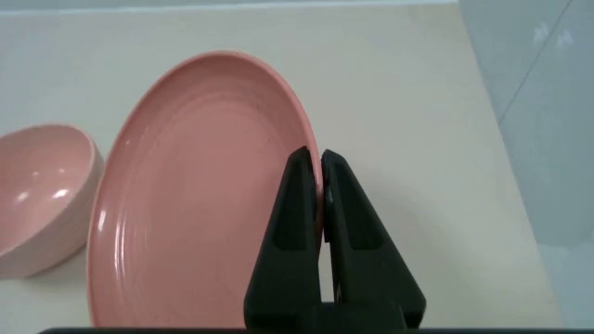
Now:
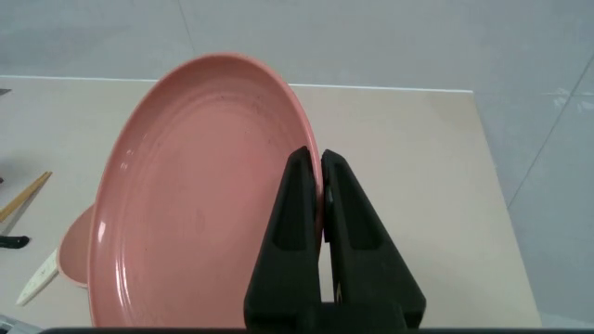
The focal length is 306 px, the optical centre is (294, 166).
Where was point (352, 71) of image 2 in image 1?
out of view
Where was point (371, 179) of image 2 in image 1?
[331, 106]
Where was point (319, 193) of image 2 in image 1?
on the gripper
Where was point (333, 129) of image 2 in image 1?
[285, 51]
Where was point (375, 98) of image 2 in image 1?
[336, 13]
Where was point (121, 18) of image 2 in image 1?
out of view
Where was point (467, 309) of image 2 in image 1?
[447, 252]
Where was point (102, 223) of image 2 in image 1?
moved
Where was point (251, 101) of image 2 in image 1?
moved
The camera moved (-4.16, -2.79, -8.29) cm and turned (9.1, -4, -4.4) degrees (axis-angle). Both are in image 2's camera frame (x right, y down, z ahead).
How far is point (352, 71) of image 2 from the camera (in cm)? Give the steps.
Same point in image 1: out of view, so can't triangulate
Depth by eye ≈ 64.9 cm
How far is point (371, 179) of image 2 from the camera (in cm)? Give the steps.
Same point in image 1: (331, 106)
Lens distortion: small
With the camera's turn undone = (331, 106) rotated by (-9.1, 4, 4.4) degrees = (355, 159)
Shift in y = 159 - 179 = -20 px
Pixels from centre = 159 - 166 = -7 px
Depth = (focal length · move down - pixels from centre · move ahead) / shift = (306 · (-2.79) - (-7) · (-8.29)) / (-20) = (-853.74 - 58.03) / (-20) = -911.77 / (-20) = 45.6 cm
